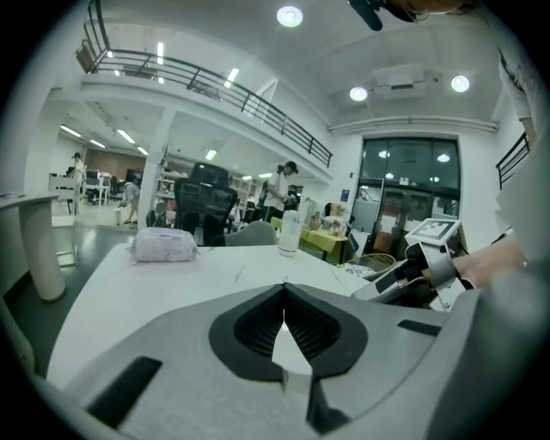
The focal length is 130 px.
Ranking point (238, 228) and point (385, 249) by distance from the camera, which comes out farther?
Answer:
Point (385, 249)
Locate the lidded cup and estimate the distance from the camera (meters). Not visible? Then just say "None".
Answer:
(290, 232), 0.50 metres
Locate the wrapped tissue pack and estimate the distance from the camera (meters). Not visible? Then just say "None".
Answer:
(162, 247), 0.24 metres
